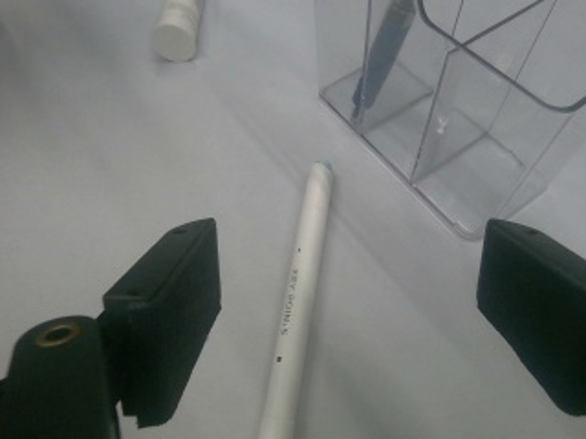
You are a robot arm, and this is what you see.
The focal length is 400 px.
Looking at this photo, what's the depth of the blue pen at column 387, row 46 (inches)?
Depth: 6 inches.
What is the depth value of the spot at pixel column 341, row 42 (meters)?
0.19 meters or so.
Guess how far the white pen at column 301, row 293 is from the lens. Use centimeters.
I'd estimate 17 centimeters.
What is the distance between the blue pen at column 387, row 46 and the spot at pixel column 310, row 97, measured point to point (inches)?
3 inches or so.
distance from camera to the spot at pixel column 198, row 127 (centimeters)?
I'd estimate 23 centimeters.
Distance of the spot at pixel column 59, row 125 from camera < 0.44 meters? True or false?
true
